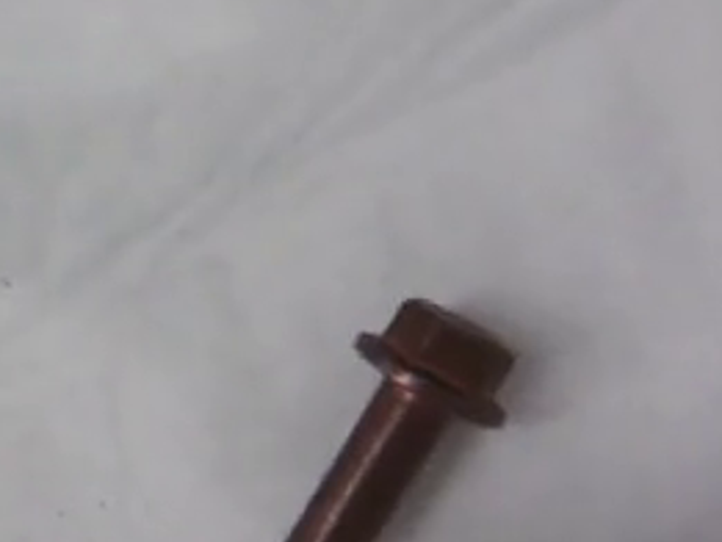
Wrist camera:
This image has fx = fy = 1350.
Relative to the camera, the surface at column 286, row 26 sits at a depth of 18.3 centimetres.
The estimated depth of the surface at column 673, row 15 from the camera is 17.7 centimetres.
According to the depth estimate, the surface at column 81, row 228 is 18.3 centimetres from the camera.
